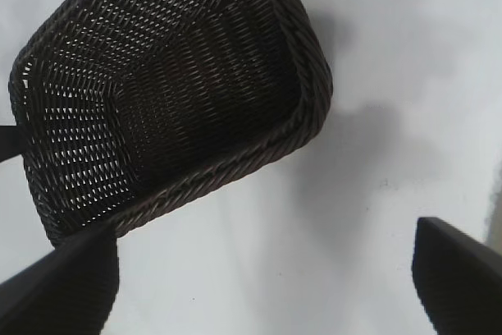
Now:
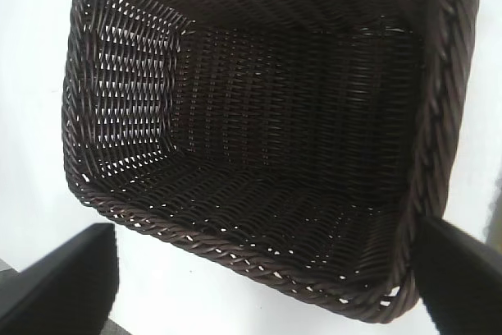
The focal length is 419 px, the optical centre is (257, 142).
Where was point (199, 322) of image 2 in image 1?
out of view
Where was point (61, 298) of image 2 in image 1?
on the gripper
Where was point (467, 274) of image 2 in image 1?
on the gripper
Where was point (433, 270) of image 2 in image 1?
on the gripper
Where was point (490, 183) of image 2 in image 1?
[487, 197]
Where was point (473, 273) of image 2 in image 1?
on the gripper
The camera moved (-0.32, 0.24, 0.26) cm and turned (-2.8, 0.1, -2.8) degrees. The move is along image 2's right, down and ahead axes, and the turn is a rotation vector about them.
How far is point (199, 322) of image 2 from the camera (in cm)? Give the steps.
In image 1: out of view, so can't triangulate
Estimated depth ≈ 37.2 cm
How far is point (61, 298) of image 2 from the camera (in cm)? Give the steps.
In image 1: it moves with the camera, so can't triangulate
Estimated depth ≈ 9.1 cm
